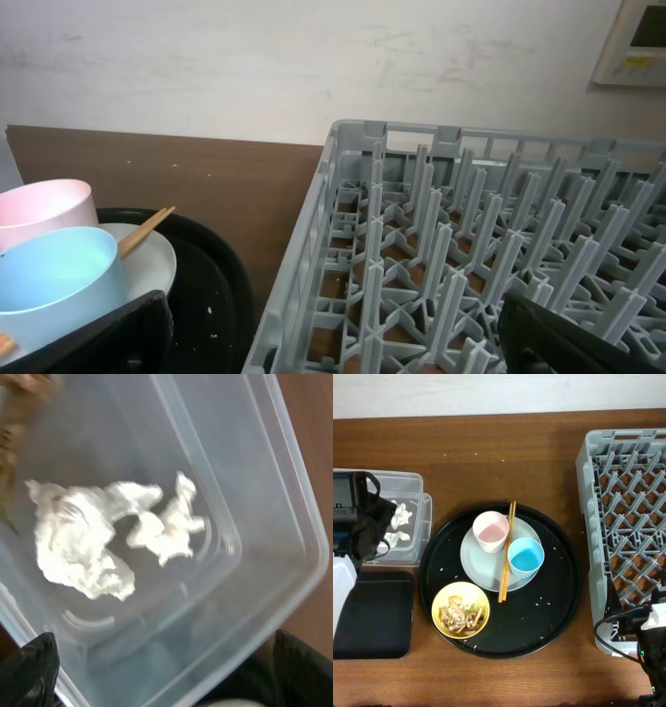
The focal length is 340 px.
Going 350 millimeters along the direction the fingers point: short of the rack at (437,239) still? (Y/N)
N
How far is the rack at (437,239) laterally from where the fingertips are?
Right by 83 millimeters
